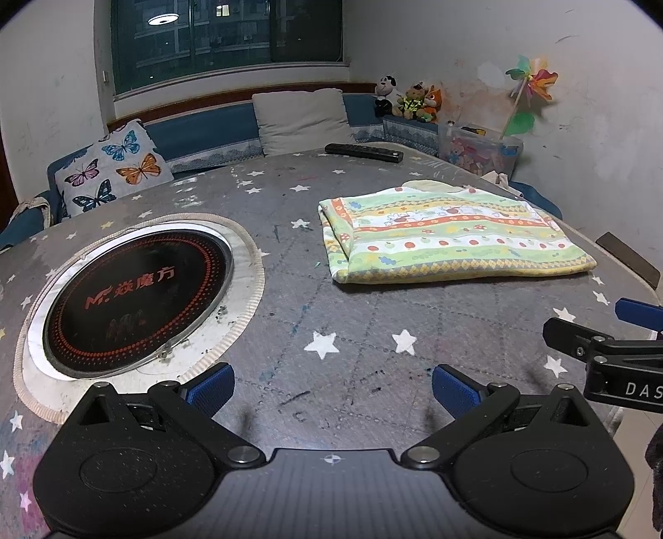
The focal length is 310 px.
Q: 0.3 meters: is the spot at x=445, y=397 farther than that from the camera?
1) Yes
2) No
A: 2
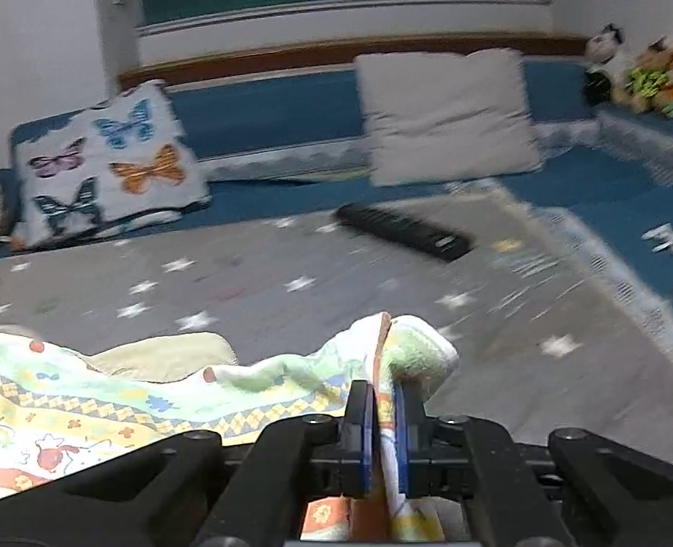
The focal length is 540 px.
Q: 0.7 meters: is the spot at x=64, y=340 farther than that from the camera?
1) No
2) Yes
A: 1
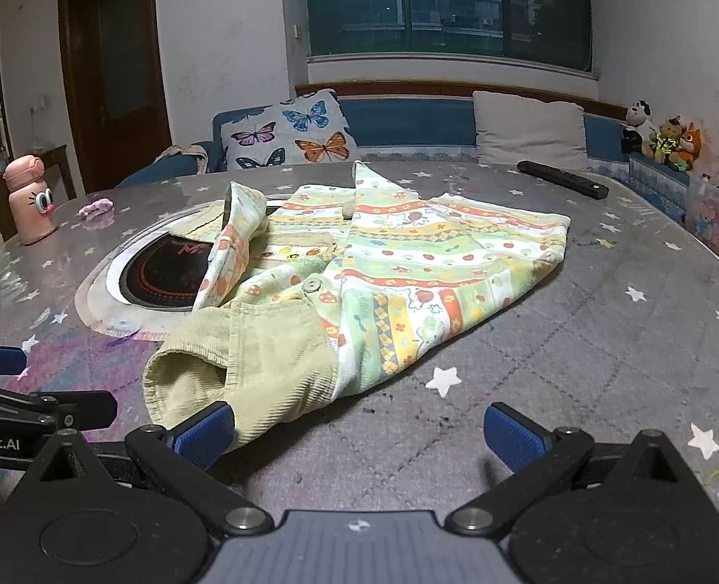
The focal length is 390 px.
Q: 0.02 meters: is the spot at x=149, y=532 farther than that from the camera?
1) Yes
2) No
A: 1
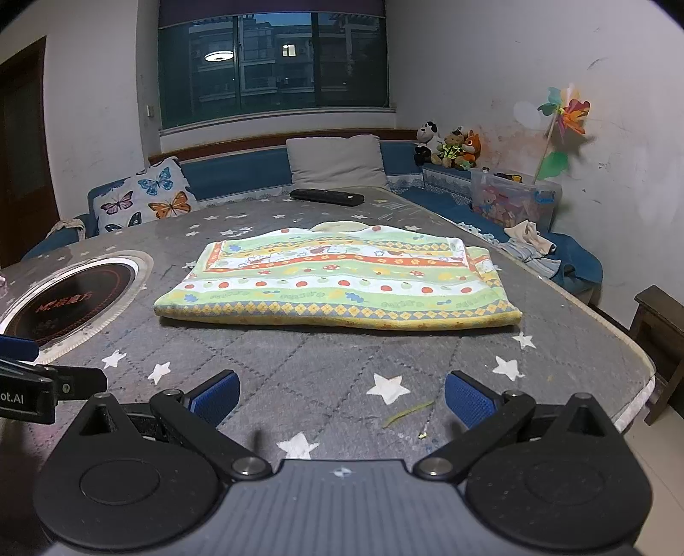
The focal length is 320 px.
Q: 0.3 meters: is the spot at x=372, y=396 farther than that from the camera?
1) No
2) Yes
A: 1
